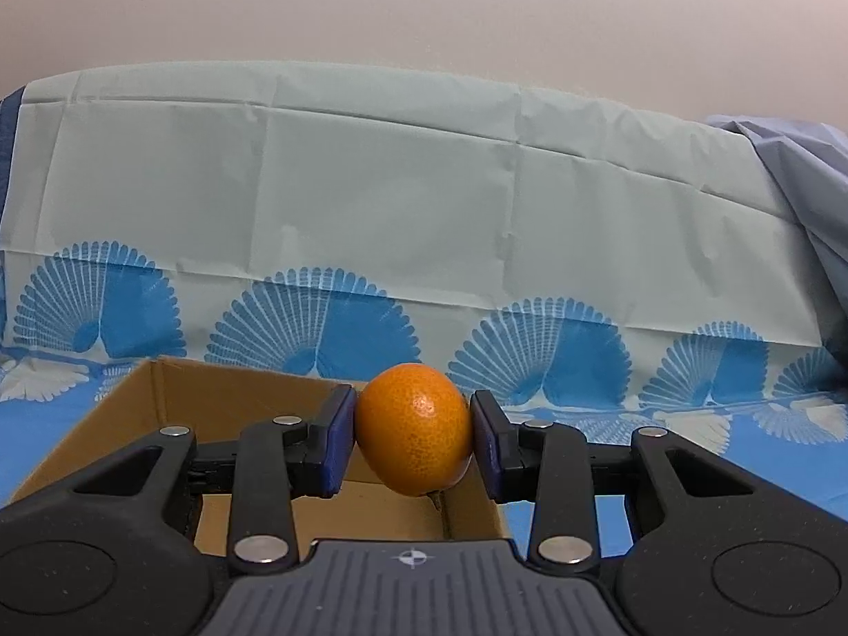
Which vertical edge of the picture, left or right, is furthest from the box at (210, 399)? right
Which way should the camera turn, left or right, for the box at (210, 399) to still be visible after whatever is at the centre of the current view has left the frame? left
